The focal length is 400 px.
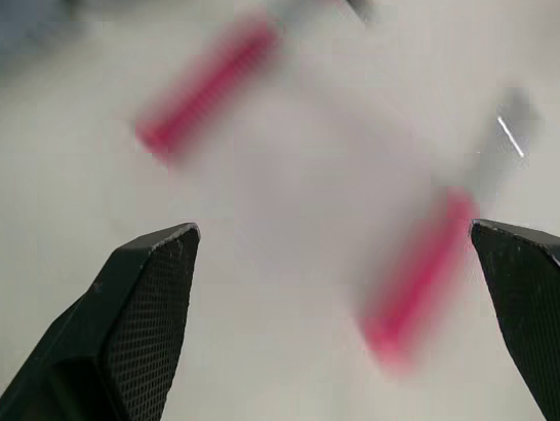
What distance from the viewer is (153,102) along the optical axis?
0.725 ft

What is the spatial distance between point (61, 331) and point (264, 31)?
0.219 m

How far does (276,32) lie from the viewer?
0.785ft

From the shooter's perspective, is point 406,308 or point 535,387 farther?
point 406,308

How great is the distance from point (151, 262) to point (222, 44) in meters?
0.194

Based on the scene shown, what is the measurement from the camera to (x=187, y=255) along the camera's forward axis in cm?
9.5

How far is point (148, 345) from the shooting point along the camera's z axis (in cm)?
7.0

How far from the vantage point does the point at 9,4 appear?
219mm

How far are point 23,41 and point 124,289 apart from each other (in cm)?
21.9

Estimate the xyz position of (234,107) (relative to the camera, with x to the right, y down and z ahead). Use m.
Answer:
(-0.025, -0.057, 0.221)

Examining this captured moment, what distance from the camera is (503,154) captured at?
0.703ft

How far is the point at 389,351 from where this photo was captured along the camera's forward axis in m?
0.171

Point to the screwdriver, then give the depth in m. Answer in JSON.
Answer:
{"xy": [424, 283], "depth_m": 0.182}

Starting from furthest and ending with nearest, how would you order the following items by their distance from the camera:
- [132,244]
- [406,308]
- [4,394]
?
[406,308] > [132,244] > [4,394]

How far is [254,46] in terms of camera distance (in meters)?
0.235

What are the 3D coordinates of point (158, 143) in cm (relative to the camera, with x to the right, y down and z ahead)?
(-6.4, -3.5, 21.3)

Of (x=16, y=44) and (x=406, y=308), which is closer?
(x=406, y=308)

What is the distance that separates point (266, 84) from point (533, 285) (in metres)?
0.185
